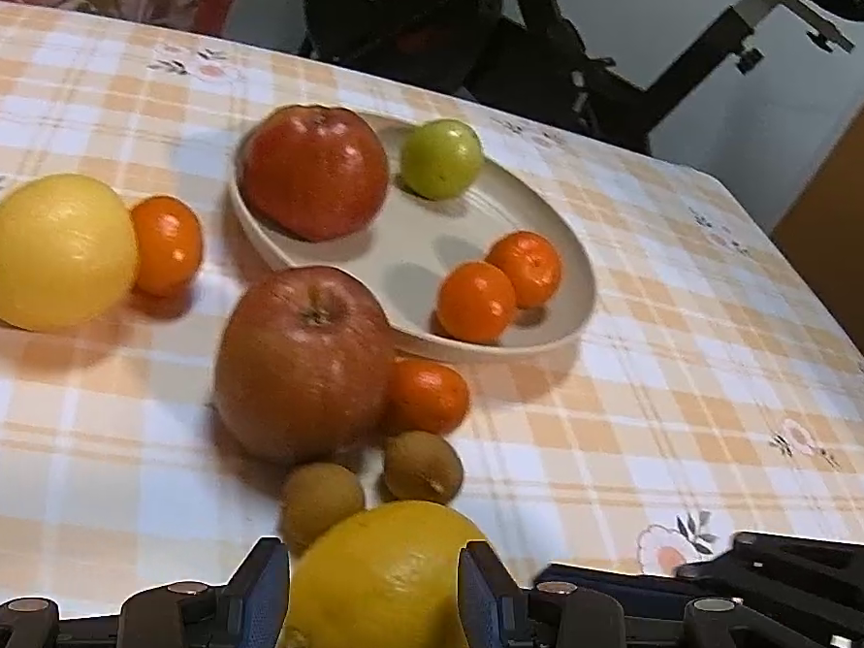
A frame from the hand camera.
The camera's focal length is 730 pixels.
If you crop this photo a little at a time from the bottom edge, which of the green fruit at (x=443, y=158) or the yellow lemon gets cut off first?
the yellow lemon
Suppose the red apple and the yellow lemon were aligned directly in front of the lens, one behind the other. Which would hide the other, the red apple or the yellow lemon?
the yellow lemon
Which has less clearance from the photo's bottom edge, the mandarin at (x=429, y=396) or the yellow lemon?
the yellow lemon
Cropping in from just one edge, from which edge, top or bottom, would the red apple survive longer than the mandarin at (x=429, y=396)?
bottom
